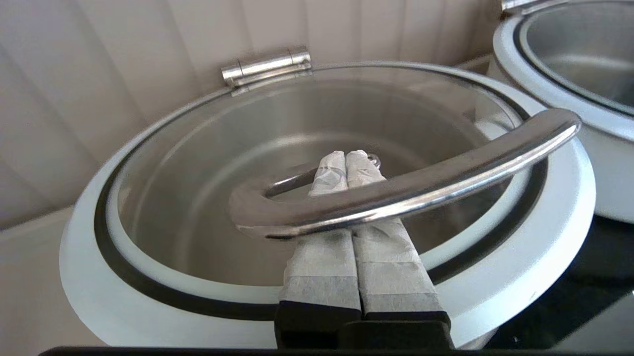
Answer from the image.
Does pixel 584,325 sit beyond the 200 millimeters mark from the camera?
yes
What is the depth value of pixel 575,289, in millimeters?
317 millimeters
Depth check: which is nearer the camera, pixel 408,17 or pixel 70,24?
pixel 70,24
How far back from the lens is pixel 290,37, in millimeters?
425 millimeters
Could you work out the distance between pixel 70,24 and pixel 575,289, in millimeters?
580 millimeters
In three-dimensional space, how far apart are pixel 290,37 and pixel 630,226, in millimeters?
466 millimeters
